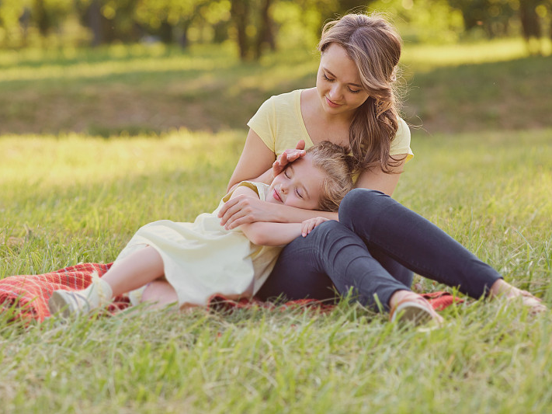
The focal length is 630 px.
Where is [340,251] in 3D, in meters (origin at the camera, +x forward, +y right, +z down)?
(2.53, 0.26, 0.18)

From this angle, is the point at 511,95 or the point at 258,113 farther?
the point at 511,95

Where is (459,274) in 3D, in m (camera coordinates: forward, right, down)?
(2.56, 0.74, 0.27)

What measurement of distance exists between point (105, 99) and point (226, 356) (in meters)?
11.2

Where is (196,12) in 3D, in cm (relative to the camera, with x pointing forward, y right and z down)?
(2061, -262, -636)

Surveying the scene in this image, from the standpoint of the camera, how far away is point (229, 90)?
13489 mm

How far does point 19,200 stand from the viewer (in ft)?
16.2

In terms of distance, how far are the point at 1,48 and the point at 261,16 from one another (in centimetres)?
1341

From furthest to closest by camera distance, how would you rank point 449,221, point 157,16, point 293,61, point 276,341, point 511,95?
point 157,16 → point 293,61 → point 511,95 → point 449,221 → point 276,341

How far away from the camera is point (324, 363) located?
2070 mm

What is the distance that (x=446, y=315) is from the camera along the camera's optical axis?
96.0 inches

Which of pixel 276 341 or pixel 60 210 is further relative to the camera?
pixel 60 210

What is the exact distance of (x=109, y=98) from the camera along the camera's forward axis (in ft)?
41.4

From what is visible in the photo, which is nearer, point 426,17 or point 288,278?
point 288,278

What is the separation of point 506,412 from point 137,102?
1172cm

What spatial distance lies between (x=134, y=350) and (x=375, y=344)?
0.84m

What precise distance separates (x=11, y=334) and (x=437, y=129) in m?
11.2

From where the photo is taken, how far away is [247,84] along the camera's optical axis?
13876 millimetres

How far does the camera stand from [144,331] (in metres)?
2.33

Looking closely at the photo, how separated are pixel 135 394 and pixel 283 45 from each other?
30737 millimetres

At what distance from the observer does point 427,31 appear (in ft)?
97.6

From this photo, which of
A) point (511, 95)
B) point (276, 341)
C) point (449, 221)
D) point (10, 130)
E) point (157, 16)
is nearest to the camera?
point (276, 341)

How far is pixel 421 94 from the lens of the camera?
45.7 ft
